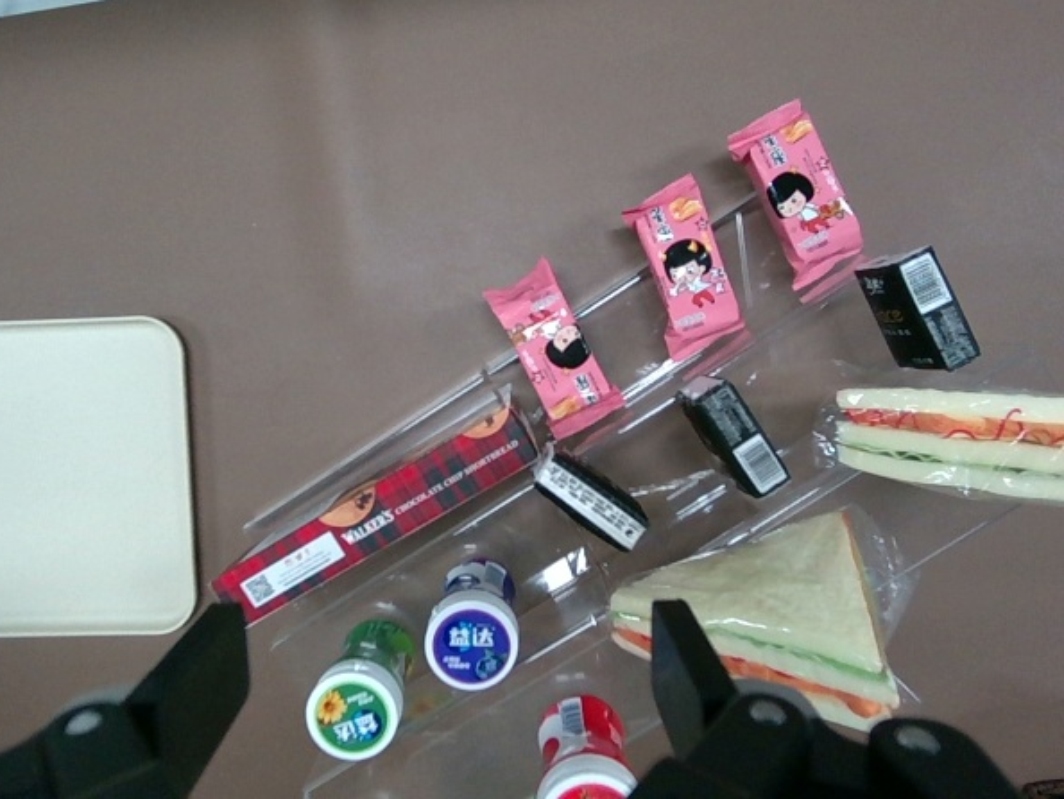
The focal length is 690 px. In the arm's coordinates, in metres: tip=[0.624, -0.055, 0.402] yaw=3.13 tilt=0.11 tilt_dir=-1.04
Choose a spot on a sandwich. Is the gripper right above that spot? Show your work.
Sandwich: pixel (969, 441)
Where the gripper would land: (514, 437)
Error right in the image ≈ 0.236 m
Error up in the image ≈ 0.005 m
Image right, in the arm's axes = (cos(yaw), sin(yaw)) = (cos(3.13), sin(3.13)) = (-1.000, 0.012)
Image up, in the arm's axes = (-sin(yaw), cos(yaw)) = (-0.012, -1.000)
Move = error right · image right + error up · image up = 0.236 · (-1.000, 0.012) + 0.005 · (-0.012, -1.000) = (-0.236, -0.002) m
Goal = tip + move = (0.624, -0.055) + (-0.236, -0.002) = (0.388, -0.057) m
Distance to move = √((-0.236)² + (-0.002)²) = 0.236 m
Lined up (within 0.02 m)? 0.236 ≥ 0.02, so no
